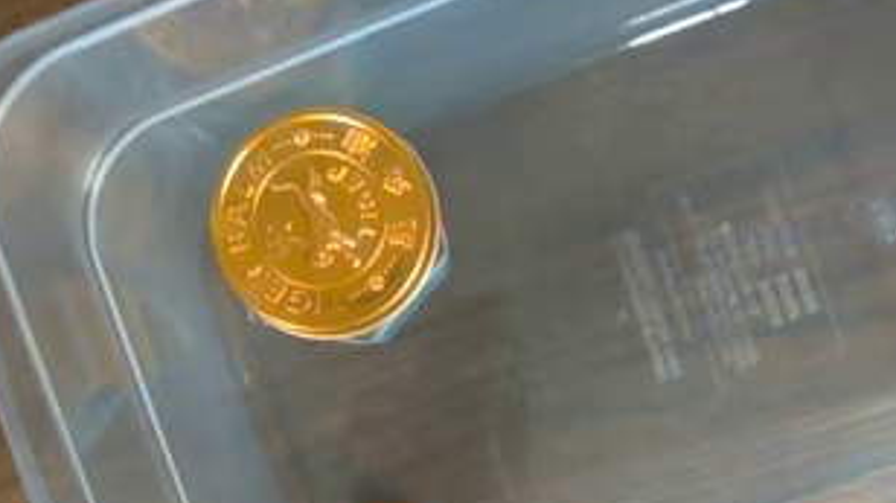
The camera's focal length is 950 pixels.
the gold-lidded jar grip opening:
3.9 cm
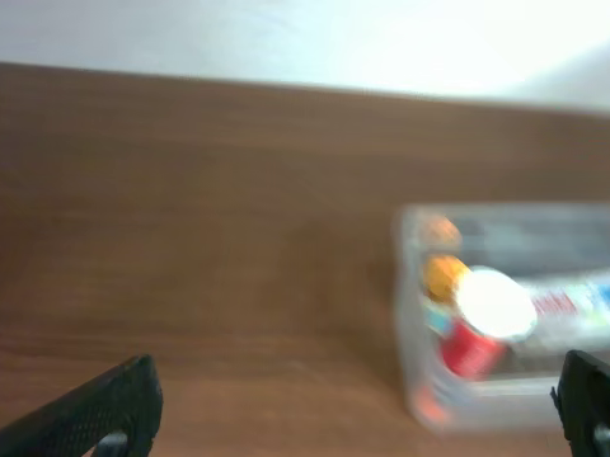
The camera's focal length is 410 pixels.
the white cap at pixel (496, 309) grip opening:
4.1 cm
